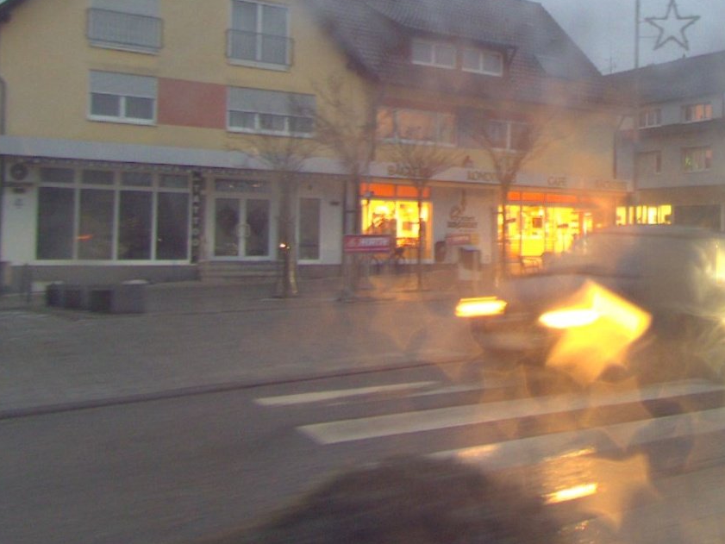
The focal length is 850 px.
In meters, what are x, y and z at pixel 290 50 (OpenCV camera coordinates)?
(-2.33, -7.11, 28.40)

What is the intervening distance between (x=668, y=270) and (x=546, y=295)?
1.28 m

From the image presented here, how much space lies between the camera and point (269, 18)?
28.5 metres

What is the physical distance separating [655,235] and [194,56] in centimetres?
2052

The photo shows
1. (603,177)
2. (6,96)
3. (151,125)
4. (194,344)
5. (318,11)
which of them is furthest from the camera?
(603,177)

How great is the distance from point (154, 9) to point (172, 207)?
19.2 ft

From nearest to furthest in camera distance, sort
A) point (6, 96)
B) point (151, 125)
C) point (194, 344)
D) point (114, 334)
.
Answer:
point (194, 344) < point (114, 334) < point (6, 96) < point (151, 125)

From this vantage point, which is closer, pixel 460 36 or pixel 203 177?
pixel 203 177

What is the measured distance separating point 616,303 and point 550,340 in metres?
0.67

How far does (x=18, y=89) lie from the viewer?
81.7 feet

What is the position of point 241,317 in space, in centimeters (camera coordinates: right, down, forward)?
(-156, 56, 1164)

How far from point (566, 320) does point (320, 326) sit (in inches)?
149

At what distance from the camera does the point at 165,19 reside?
26552mm

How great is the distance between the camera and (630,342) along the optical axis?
7.43 meters

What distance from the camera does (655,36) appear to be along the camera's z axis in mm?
19055

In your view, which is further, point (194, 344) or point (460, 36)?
point (460, 36)

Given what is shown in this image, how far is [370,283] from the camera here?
15.8 meters

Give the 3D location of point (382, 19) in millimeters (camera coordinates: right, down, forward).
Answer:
(765, -9307, 32152)

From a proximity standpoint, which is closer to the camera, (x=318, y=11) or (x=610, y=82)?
(x=318, y=11)

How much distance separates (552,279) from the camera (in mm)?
7733

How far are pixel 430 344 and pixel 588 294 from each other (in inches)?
86.4

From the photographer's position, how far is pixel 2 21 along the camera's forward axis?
24615 millimetres

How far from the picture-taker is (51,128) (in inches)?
997
